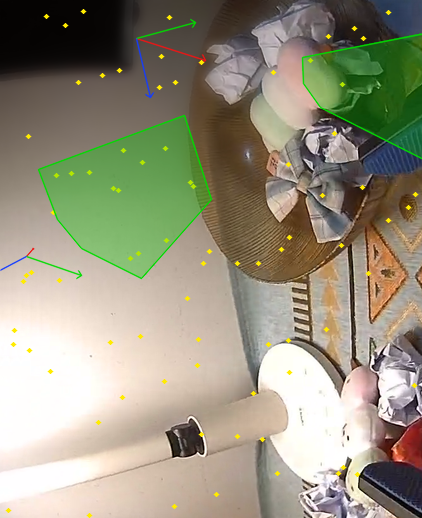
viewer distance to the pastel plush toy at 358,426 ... 25 centimeters
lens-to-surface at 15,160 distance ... 36 centimeters
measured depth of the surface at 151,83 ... 42 centimeters
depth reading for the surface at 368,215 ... 22 centimeters
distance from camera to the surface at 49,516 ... 36 centimeters
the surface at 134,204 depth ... 42 centimeters
